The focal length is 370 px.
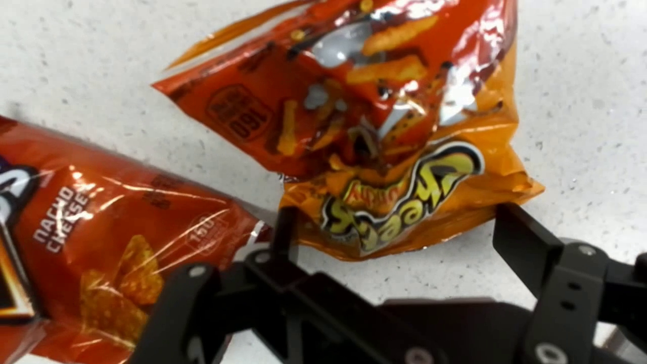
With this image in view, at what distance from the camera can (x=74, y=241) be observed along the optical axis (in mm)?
156

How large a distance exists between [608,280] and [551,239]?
0.067ft

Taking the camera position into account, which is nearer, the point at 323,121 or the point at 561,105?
the point at 323,121

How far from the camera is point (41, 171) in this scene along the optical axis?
0.157 m

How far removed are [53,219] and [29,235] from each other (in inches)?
0.42

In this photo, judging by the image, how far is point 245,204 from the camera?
18.4cm

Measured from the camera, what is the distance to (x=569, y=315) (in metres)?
0.084

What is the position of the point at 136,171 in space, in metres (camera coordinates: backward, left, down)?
(-0.171, 0.087, -0.005)

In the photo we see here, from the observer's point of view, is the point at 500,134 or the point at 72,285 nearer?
the point at 500,134

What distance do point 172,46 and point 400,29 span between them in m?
0.102

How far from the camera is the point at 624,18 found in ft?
0.458

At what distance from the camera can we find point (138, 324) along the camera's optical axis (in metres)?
0.163

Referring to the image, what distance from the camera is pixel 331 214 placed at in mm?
134

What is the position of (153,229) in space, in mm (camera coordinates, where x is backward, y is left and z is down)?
(-164, 76, 21)

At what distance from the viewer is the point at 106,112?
6.78 inches

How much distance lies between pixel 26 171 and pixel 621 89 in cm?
24.7

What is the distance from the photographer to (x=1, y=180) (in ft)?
0.499

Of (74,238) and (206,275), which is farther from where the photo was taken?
(74,238)

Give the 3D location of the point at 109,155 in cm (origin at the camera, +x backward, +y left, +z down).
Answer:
(-17.3, 10.1, -1.2)

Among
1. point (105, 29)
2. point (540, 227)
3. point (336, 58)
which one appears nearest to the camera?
point (336, 58)

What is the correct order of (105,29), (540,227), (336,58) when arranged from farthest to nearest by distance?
(105,29) → (540,227) → (336,58)

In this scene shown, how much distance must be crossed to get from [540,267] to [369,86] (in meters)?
0.087

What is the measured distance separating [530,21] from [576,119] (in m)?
0.046
